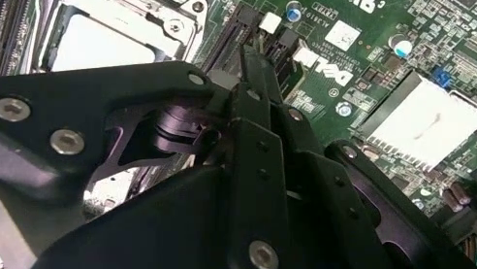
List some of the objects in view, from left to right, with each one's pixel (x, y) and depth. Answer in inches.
black memory slot: [243, 23]; 6.4 in
cylindrical capacitor: [293, 10]; 6.7 in
cylindrical capacitor: [370, 152]; 8.4 in
cylindrical capacitor: [400, 45]; 6.9 in
cylindrical capacitor: [447, 195]; 9.0 in
cylindrical capacitor: [456, 187]; 8.8 in

